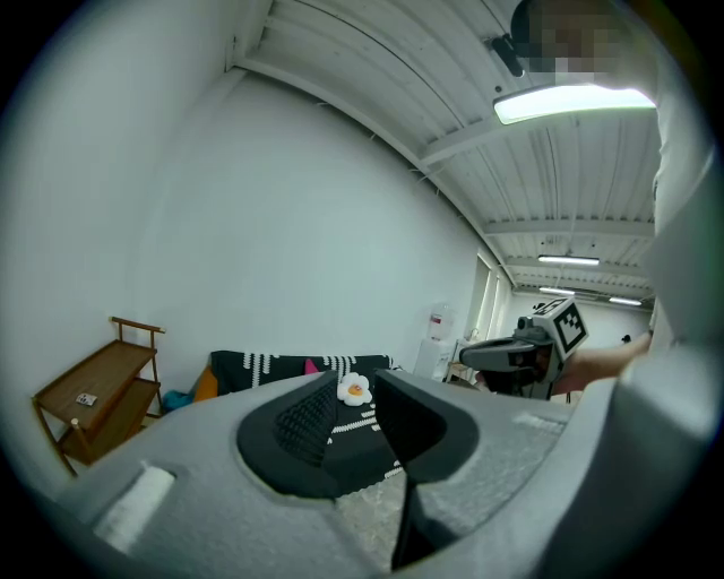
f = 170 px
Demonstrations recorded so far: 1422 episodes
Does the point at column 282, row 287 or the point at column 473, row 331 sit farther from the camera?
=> point at column 473, row 331
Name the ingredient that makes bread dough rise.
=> Yeast
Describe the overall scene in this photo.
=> The photo shows a room with plain pale walls and a ribbed ceiling with bright light fixtures. A dark sofa cover with white patterns and a wooden piece of furniture sit near the wall. A person on the right is holding a gripper device with a black-and-white marker on it.
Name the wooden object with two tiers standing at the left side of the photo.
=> It is a wooden serving cart or shelf.
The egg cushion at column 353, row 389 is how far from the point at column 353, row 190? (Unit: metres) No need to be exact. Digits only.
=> 1.7
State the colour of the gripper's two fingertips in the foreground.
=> The fingertips are black.
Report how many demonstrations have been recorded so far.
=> 1422 episodes
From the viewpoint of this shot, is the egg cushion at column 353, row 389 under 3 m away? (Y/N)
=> Y
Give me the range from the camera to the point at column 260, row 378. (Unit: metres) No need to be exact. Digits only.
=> 1.0
